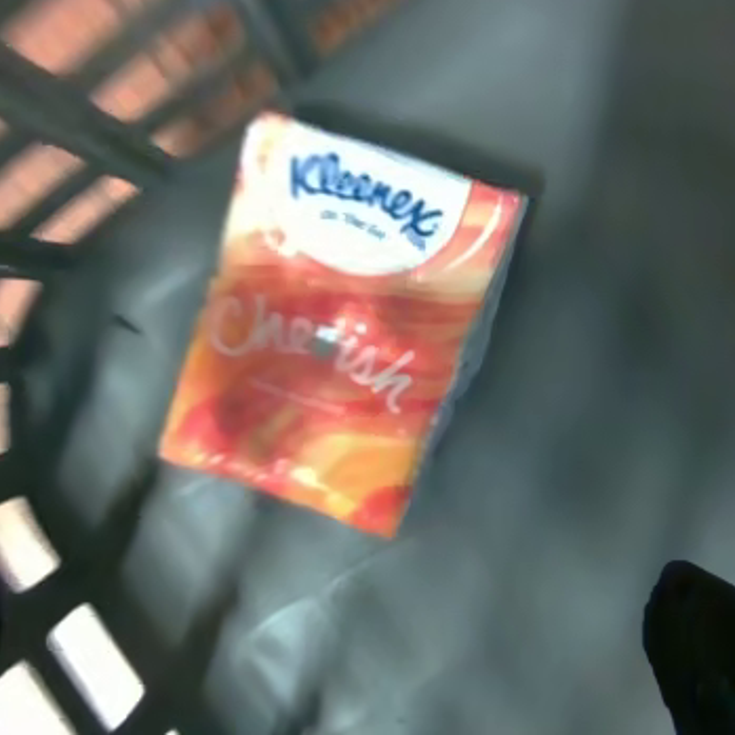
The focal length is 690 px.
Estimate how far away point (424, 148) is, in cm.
15.4
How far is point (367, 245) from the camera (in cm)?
13.1
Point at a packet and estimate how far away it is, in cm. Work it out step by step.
Location: (342, 333)
Opposite edges: (280, 495), (394, 151)
Span in pixels = √((394 - 280)² + (495 - 151)²) = 362 px
Physical span ≈ 7.1 cm
Distance = focal length × physical span / span in pixels = 690 × 7.1 / 362 = 13.5 cm
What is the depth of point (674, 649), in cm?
9.0
